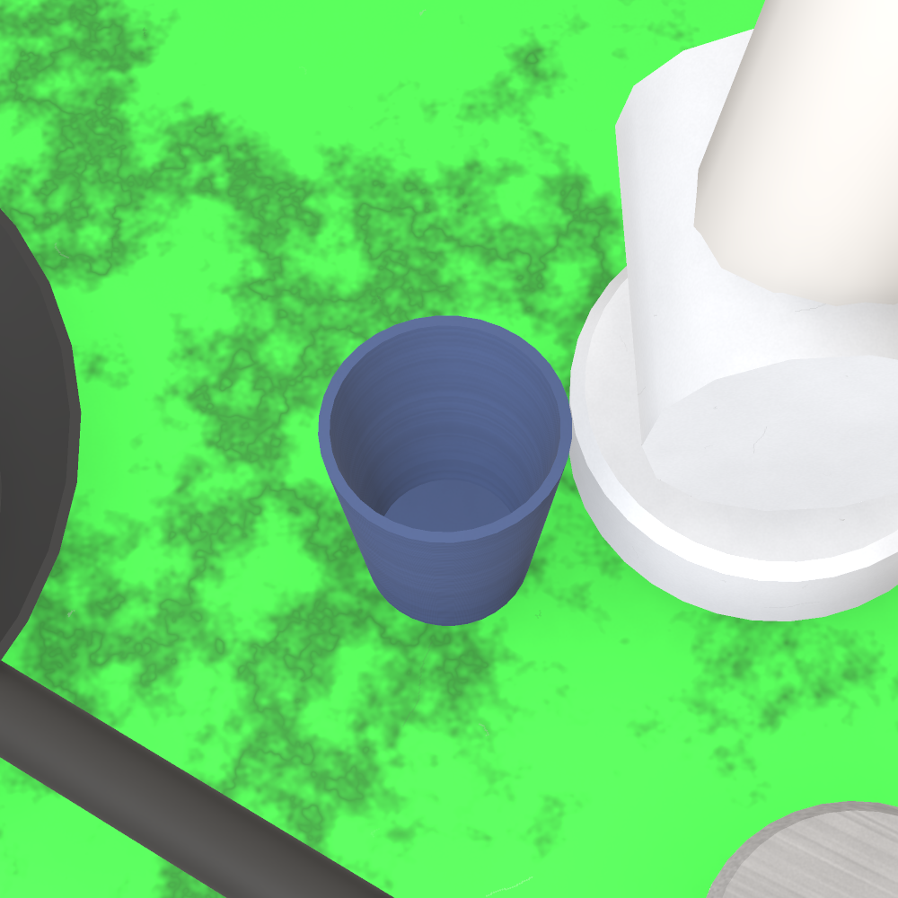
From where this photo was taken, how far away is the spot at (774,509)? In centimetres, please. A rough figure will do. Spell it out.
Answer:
Eighty-four centimetres
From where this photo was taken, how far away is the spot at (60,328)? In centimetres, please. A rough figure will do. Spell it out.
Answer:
Eighty-seven centimetres
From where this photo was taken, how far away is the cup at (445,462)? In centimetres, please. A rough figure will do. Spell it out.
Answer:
Eighty-nine centimetres
